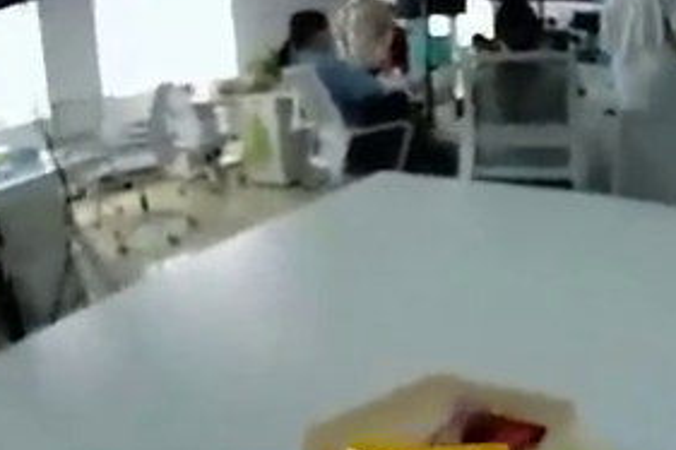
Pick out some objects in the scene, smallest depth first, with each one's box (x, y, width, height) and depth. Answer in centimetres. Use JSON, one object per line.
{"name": "white office chair", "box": [459, 53, 126, 132], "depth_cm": 189.2}
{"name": "white office chair", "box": [281, 65, 133, 120], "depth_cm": 233.9}
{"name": "white office chair", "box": [101, 82, 96, 173], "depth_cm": 299.5}
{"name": "white office chair", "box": [164, 87, 60, 103], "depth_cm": 381.3}
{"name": "green potted plant", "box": [217, 51, 64, 45], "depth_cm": 403.7}

